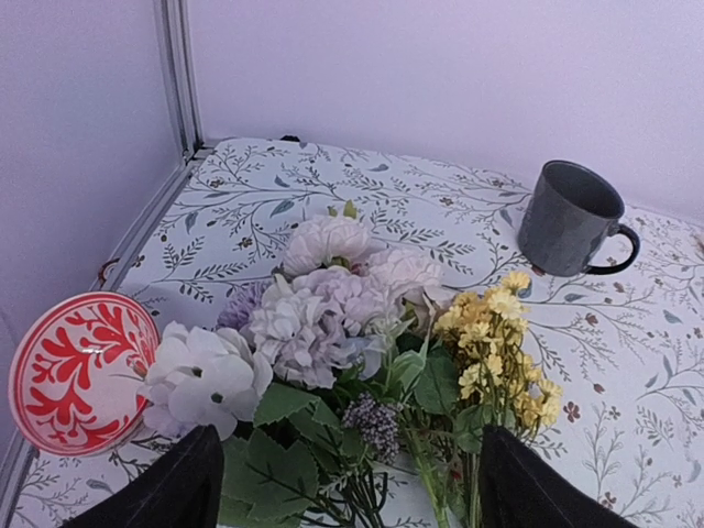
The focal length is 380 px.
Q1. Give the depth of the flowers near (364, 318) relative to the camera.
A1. 16.6 cm

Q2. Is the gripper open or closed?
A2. Open

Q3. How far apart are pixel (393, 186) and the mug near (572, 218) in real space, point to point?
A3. 20.2 cm

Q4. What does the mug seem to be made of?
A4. Ceramic, by the look of it

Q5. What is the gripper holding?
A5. Nothing, it seems

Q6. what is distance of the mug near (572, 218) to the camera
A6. 28.3 cm

